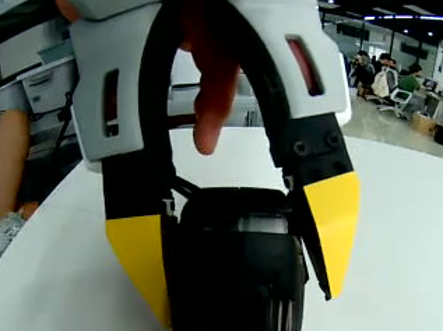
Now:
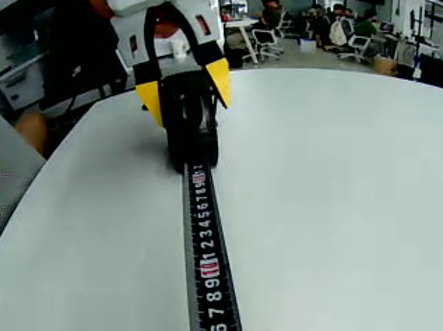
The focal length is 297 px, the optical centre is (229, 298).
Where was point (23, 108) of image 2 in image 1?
[42, 113]
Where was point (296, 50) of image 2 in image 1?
hidden
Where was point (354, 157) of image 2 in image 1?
out of view
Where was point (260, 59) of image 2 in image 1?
hidden
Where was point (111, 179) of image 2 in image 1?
out of view
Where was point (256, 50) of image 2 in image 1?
hidden
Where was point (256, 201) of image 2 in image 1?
out of view
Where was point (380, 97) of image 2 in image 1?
out of view
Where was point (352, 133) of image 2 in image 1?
out of view
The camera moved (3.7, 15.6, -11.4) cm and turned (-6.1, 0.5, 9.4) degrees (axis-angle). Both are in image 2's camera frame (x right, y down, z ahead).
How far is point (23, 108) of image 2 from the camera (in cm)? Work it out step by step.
Match in image 1: (42, 113)
Lens distortion: too large to triangulate
Depth by eye: about 96.2 cm
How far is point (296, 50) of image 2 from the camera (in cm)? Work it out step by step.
Match in image 1: hidden, so can't triangulate
Depth by eye: about 383.3 cm
